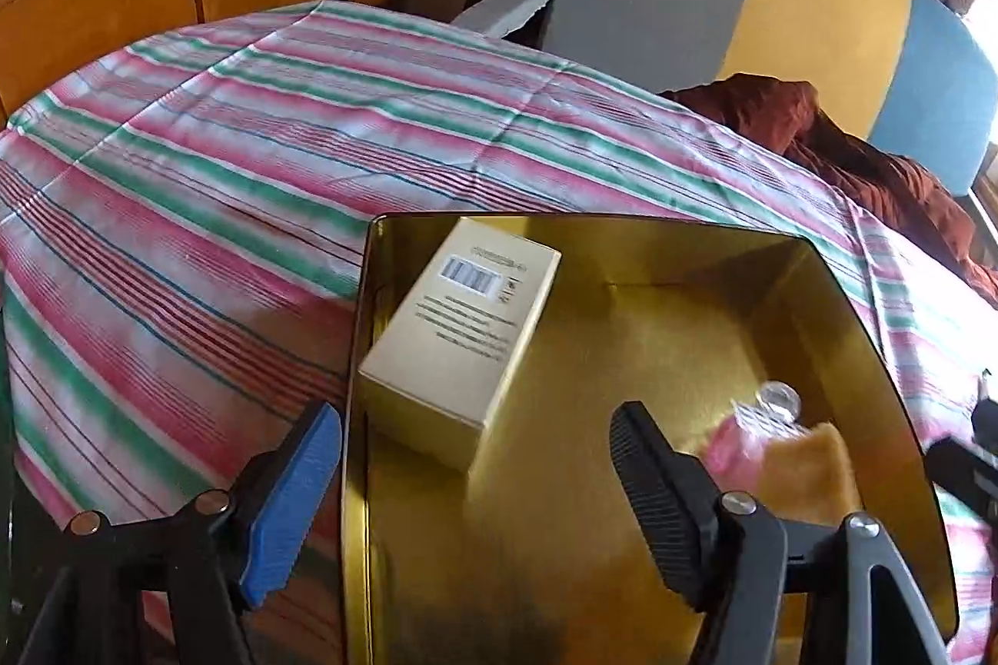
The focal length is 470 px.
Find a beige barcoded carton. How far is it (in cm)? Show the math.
Location: (464, 343)
Edges: (398, 307), (518, 365)
Size in pixels = sqrt((518 - 398)^2 + (365 - 307)^2) = 133 px
Actual size ≈ 5.2 cm
Depth = focal length * actual size / size in pixels = 470 * 5.2 / 133 = 18.4 cm
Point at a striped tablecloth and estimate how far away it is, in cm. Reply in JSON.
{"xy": [217, 174], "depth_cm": 30.7}
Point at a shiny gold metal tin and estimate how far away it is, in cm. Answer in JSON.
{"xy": [550, 537], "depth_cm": 17.9}
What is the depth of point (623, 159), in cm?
37.1
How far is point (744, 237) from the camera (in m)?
0.254
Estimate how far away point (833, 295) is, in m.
0.233
